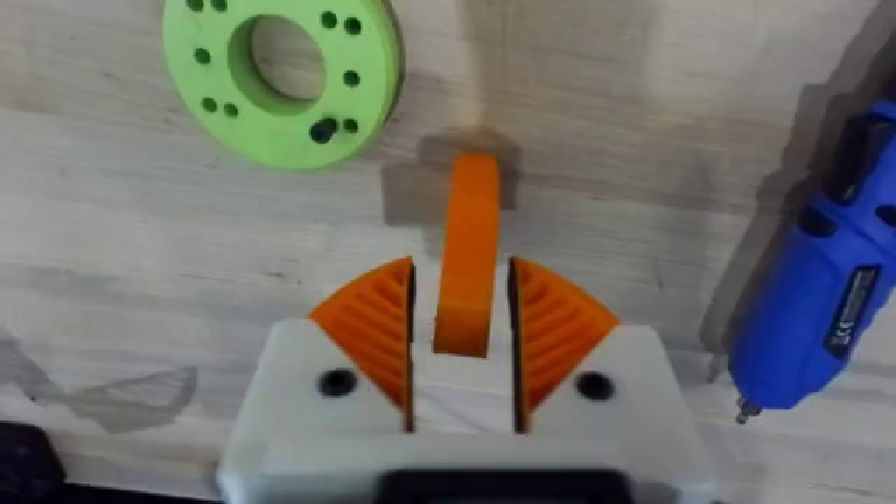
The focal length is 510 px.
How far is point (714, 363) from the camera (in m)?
0.294
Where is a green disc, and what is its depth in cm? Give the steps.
Pixel: (287, 132)
Opposite edges: (177, 84), (398, 84)
Size in pixels = 398 - 177 = 221 px
True size ≈ 8.8 cm
Depth = focal length · true size / size in pixels = 510 · 8.8 / 221 = 20.3 cm
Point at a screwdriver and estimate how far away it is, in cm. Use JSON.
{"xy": [826, 289], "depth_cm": 21.3}
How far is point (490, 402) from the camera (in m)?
0.323
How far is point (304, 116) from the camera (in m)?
0.206
